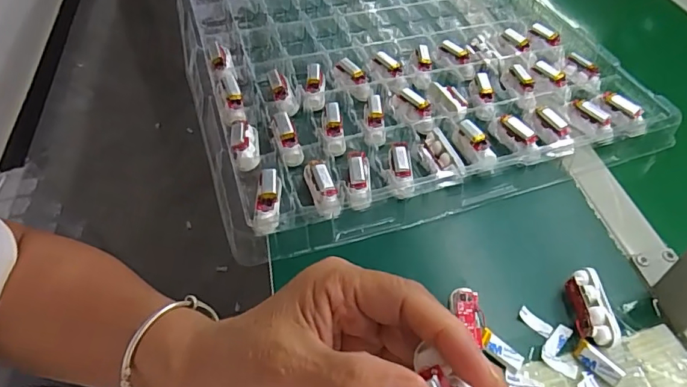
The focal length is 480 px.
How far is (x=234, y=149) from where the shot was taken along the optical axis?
448mm

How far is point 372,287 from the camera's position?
208 mm

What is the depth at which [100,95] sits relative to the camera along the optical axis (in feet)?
5.48

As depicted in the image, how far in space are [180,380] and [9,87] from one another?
1539 millimetres

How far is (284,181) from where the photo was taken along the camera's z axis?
0.44 metres

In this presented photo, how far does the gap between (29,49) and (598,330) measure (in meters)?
1.71

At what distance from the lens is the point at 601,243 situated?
1.396 feet

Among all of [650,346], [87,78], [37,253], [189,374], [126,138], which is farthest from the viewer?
[87,78]

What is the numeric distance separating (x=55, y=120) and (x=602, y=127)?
5.228 ft

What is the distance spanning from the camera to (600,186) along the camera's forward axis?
0.46m

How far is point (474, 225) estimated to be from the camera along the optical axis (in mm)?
438

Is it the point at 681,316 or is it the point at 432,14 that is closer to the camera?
the point at 681,316

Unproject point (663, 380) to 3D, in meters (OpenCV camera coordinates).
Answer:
(0.228, 0.133, 0.344)

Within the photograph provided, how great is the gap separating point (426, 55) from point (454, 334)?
0.43m

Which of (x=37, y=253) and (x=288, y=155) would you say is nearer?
(x=37, y=253)

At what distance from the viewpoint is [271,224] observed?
40.6cm

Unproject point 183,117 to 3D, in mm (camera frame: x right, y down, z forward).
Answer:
(-506, -244, 1541)

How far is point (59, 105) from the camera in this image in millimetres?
1560

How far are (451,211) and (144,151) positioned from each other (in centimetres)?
133.3

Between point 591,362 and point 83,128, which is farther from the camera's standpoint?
point 83,128

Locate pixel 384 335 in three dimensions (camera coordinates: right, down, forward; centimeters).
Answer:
(1.8, 6.2, 21.4)

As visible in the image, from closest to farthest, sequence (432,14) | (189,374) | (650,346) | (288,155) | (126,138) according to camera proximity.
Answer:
(189,374) → (650,346) → (288,155) → (432,14) → (126,138)

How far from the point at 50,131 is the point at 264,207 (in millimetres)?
1431
